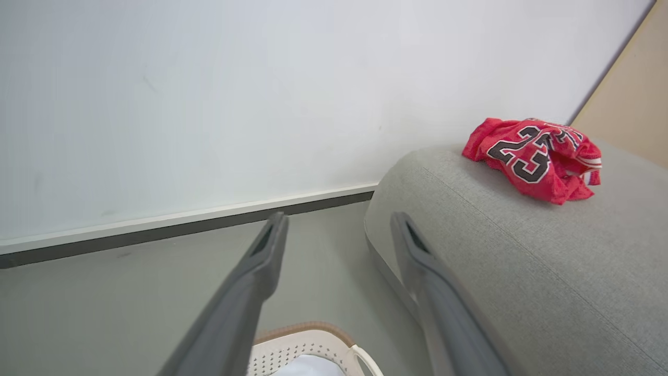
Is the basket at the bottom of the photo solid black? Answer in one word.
No
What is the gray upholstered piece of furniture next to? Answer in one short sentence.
It is next to the white wall.
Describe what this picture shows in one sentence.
Two gripper fingers point toward a gray floor, with a light perforated basket at the bottom, a white wall behind, and a crumpled red jersey on a gray upholstered seat to the right.
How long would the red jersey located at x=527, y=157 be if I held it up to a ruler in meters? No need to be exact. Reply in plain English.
around 0.23 m
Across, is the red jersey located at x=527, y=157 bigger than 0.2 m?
no
